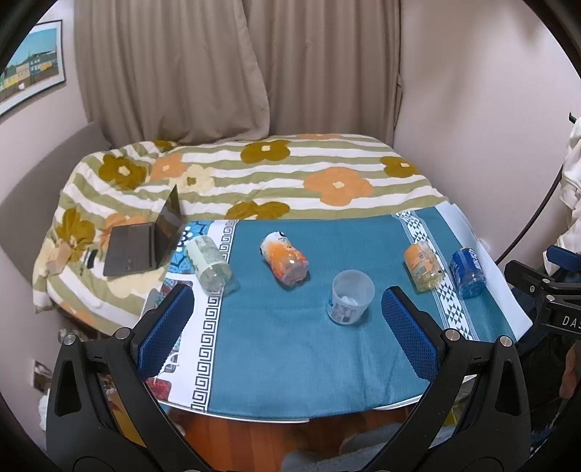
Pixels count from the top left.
**What's the grasp width for the orange-printed bottle at (289, 264)? In cm, please. Leave out the unit.**
5.4

**How far away from the viewer does the teal cloth sit? In cm, please. Leave out the unit.**
28.7

**closer to camera: the orange-printed bottle at (289, 264) or the laptop?**
orange-printed bottle

**In this picture, how far from the camera is the flowered quilt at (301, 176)? In cm, please. Leave out the unit.**
99.0

**The orange-printed bottle at (289, 264) — how long is it? In cm, please. Leave out the unit.**
9.9

